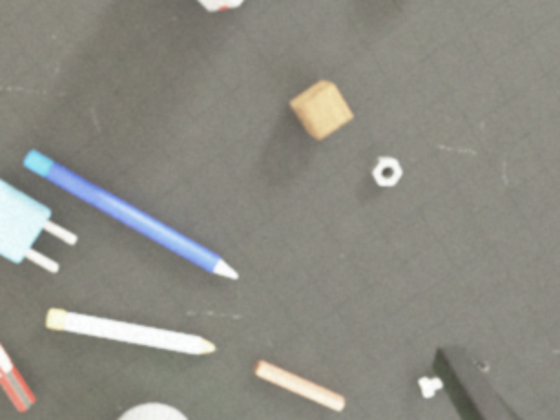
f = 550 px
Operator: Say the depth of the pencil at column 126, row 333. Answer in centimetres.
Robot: 30.4
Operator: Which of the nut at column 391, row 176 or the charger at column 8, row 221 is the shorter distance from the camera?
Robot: charger
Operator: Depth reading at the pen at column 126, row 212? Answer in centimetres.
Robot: 28.2
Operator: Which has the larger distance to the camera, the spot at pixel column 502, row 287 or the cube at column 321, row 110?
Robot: spot at pixel column 502, row 287
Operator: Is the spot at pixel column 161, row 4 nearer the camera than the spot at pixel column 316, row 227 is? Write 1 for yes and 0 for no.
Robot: 1
